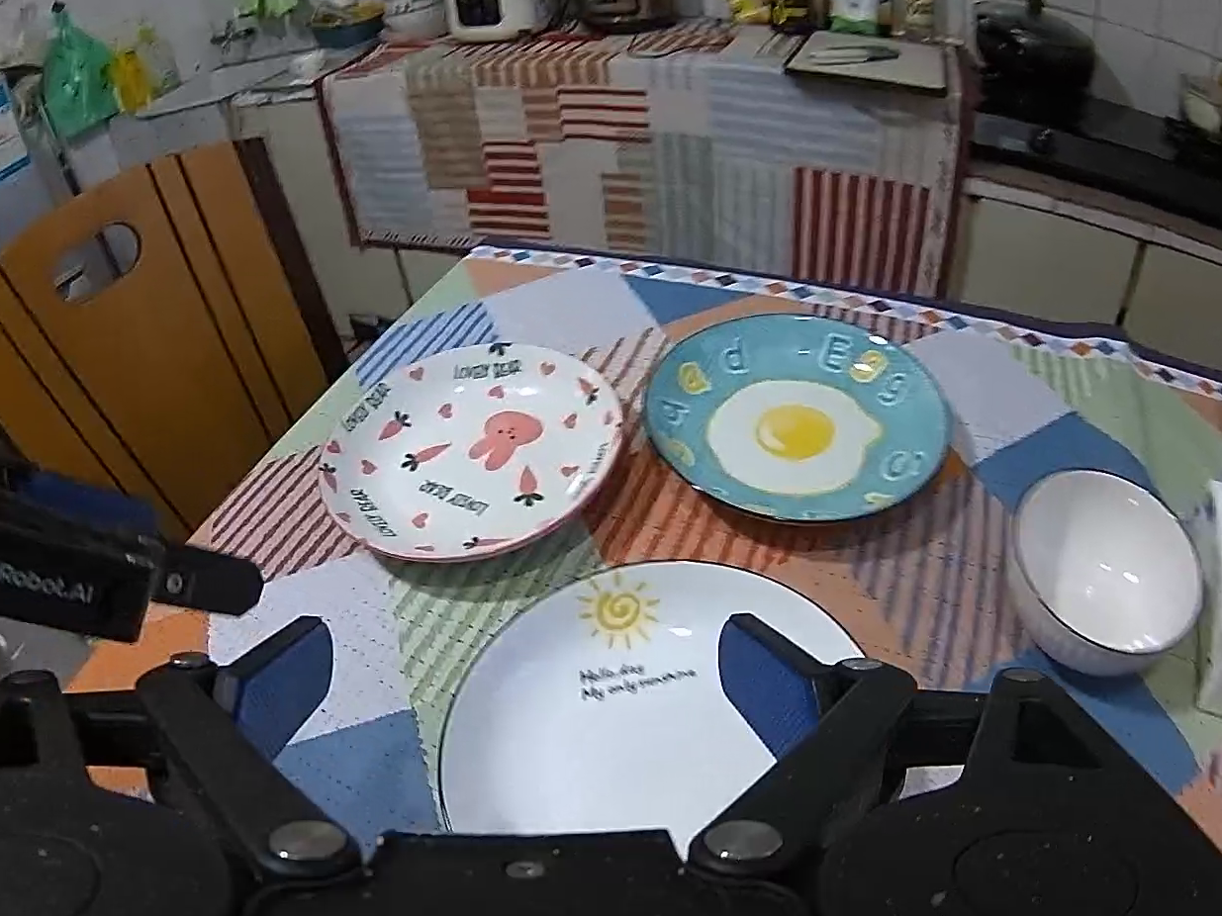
Of the patterned cloth at pixel 679,143 and the white plate at pixel 464,456, the one nearer the lens is the white plate.
The estimated width of the white plate at pixel 464,456 is 20 centimetres.
The white bowl sits 31 centimetres from the camera.
